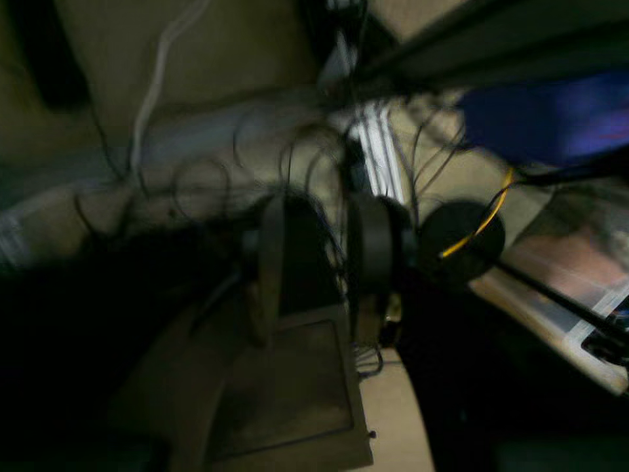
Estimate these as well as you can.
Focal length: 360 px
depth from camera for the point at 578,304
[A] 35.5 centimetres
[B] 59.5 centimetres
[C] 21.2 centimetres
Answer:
[B] 59.5 centimetres
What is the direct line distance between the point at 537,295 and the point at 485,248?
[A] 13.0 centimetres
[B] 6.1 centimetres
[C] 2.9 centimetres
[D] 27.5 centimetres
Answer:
[A] 13.0 centimetres
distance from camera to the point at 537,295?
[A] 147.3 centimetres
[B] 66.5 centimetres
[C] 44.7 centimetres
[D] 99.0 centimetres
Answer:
[B] 66.5 centimetres
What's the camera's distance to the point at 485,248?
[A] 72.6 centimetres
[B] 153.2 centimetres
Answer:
[A] 72.6 centimetres
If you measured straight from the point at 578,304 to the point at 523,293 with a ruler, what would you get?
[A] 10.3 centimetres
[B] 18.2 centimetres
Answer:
[A] 10.3 centimetres
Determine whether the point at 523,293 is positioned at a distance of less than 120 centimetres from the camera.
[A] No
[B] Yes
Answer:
[B] Yes
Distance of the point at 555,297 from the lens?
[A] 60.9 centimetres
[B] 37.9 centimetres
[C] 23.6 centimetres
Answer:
[A] 60.9 centimetres
